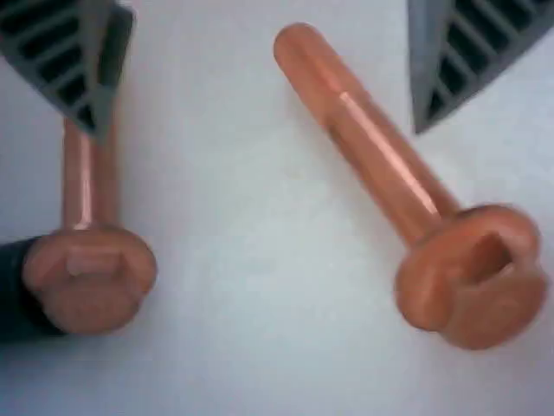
depth of the surface at (x=212, y=29)
roughly 0.115 m

From this vantage point, how far off is the surface at (x=207, y=305)?
roughly 0.158 m

Estimate how far from the lens the surface at (x=552, y=107) is.
roughly 0.158 m

